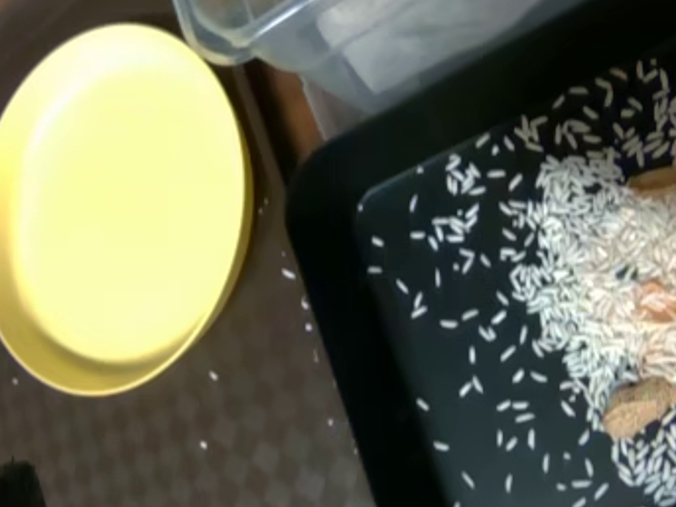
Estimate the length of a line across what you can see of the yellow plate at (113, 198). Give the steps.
Real size ≈ 18.1 cm
Edges: (112, 26), (112, 391)
Size in the image = 391 − 26 = 365 px
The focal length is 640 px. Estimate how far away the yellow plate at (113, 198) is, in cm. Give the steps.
Depth = focal length × real size ÷ size in the image = 640 × 18.1 ÷ 365 = 31.7 cm
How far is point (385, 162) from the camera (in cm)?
25.5
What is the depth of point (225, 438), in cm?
29.7
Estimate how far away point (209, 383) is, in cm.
30.3
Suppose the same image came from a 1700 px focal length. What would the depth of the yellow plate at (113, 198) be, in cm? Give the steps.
Depth = focal length × real size ÷ size in the image = 1700 × 18.1 ÷ 365 = 84.3 cm
